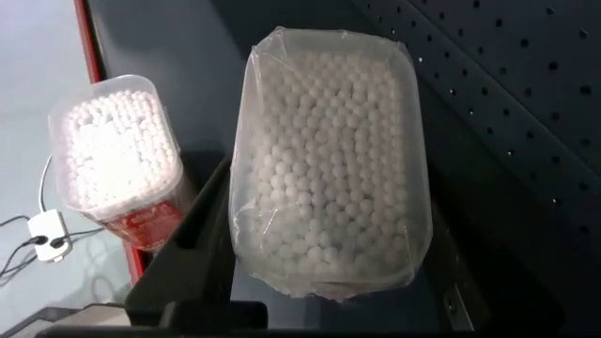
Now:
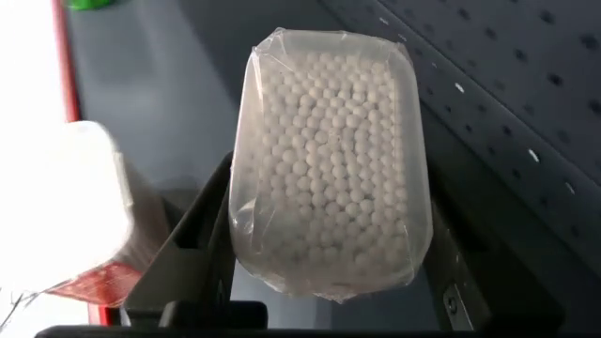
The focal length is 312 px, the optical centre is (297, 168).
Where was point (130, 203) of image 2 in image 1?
[178, 151]
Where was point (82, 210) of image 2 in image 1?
[136, 154]
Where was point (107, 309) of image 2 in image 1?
[142, 253]
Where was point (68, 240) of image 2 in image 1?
[126, 178]
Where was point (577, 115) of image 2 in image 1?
[570, 97]
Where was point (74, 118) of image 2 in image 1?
[97, 81]
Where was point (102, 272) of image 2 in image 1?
[153, 209]
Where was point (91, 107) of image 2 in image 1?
[114, 71]
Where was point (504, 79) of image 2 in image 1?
[508, 64]
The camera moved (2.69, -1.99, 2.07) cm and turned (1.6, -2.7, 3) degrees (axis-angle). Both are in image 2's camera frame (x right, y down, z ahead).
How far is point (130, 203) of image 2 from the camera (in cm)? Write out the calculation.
In image 1: (178, 151)
Lens distortion: small
Without the rotation = (178, 151) rotated by (-1.6, 2.7, -3) degrees = (194, 166)
Parallax in x = 194 - 130 = 64 px
Pixels from centre = 194 - 297 = -103 px
Depth = (focal length × move right - pixels from centre × move ahead) / parallax = (312 × 2.69 - (-103) × 2.07) / 64 = (839.28 - (-213.21)) / 64 = 1052.49 / 64 = 16.4 cm
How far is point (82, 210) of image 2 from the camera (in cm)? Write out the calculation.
In image 1: (136, 154)
Lens distortion: small
Without the rotation = (136, 154) rotated by (-1.6, 2.7, -3) degrees = (154, 171)
Parallax in x = 154 - 82 = 72 px
Pixels from centre = 154 - 297 = -143 px
Depth = (focal length × move right - pixels from centre × move ahead) / parallax = (312 × 2.69 - (-143) × 2.07) / 72 = (839.28 - (-296.01)) / 72 = 1135.29 / 72 = 15.8 cm
